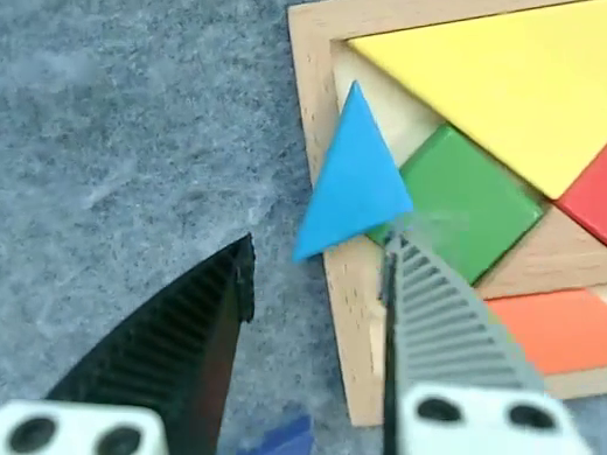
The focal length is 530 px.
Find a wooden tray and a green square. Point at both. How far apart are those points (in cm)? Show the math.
Wooden tray: pixel (312, 71), depth ≈ 13.2 cm
Green square: pixel (464, 203), depth ≈ 13.7 cm
Gap in the image plane ≈ 5.2 cm
Depth gap = 13.7 - 13.2 = 0.5 cm
Straight-line distance = sqrt(gap in the image plane^2 + depth gap^2) = sqrt(5.2^2 + 0.5^2) = 5.2 cm
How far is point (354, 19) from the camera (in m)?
0.129
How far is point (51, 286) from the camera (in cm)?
15.5
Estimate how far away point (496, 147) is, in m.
0.134
